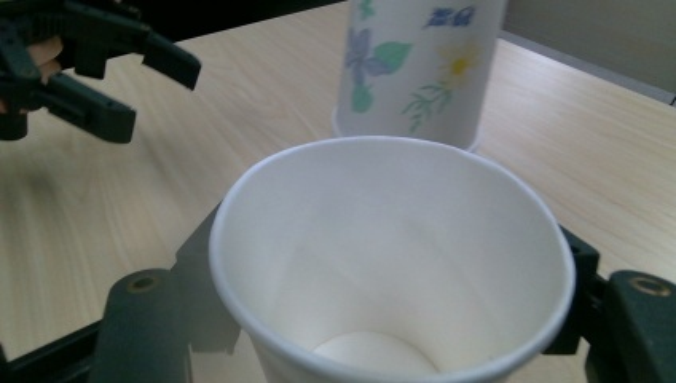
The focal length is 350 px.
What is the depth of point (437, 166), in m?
0.09
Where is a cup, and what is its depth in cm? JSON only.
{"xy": [391, 259], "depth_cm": 10.0}
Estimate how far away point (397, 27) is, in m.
0.12
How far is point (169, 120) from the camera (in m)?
0.34
